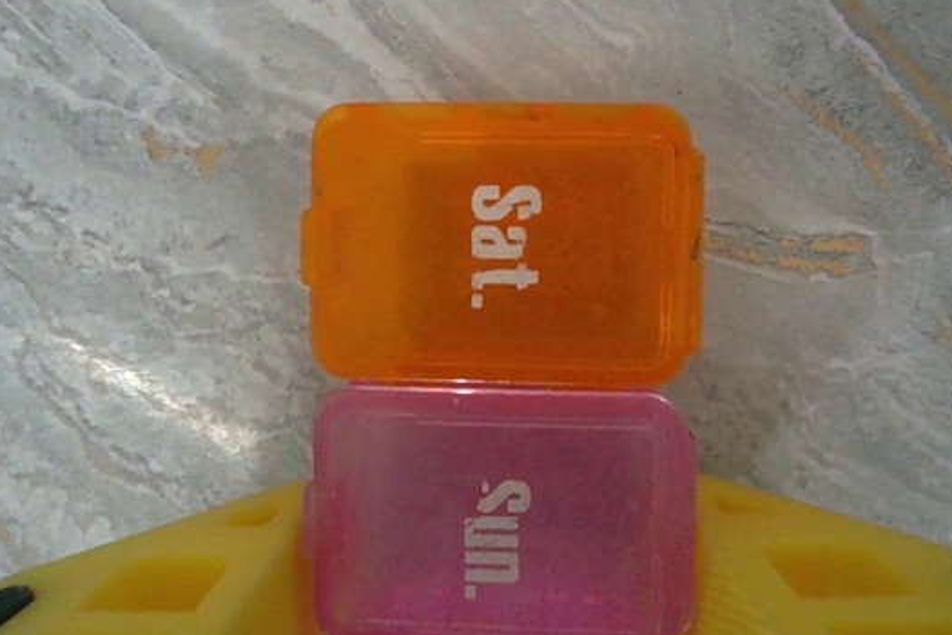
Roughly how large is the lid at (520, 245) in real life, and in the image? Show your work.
Actual span: about 4.1 cm
Endpoints: (303, 245), (699, 245)
Span in pixels = 699 - 303 = 396 px
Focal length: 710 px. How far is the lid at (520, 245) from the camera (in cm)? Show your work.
Depth = focal length * actual span / span in pixels = 710 * 4.1 / 396 = 7.4 cm
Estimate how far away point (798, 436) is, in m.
0.093
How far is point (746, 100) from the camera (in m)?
0.092
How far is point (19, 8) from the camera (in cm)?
9.8
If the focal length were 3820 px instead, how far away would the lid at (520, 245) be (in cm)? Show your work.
Depth = focal length * actual span / span in pixels = 3820 * 4.1 / 396 = 39.6 cm
